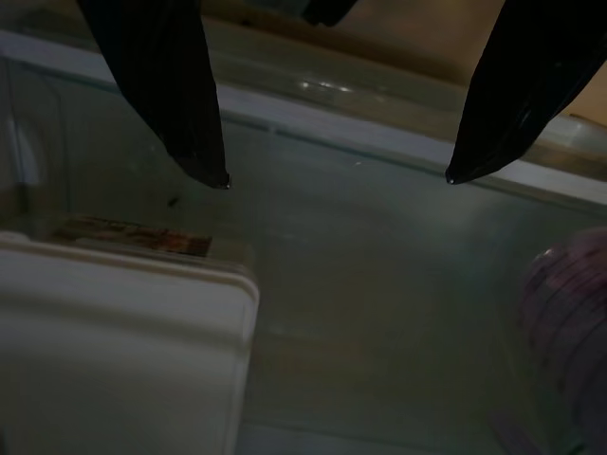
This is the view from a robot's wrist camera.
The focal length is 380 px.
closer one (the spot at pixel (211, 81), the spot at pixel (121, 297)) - The spot at pixel (211, 81).
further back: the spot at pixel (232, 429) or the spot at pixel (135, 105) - The spot at pixel (232, 429).
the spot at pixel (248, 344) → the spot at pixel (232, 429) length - 84 mm.
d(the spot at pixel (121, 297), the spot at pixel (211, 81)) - 150 mm.
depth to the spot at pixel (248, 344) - 220 mm.
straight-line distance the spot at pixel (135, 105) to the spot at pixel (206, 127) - 16 mm.
